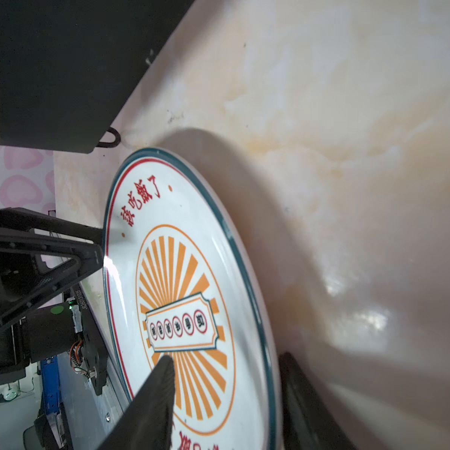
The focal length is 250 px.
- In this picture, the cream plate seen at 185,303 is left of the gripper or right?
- From what I can see, left.
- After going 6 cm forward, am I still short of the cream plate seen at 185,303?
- no
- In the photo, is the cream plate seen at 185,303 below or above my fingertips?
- In the photo, the cream plate seen at 185,303 is above the fingertips.
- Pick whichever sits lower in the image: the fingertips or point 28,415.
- In the image, point 28,415 appears lower than the fingertips.
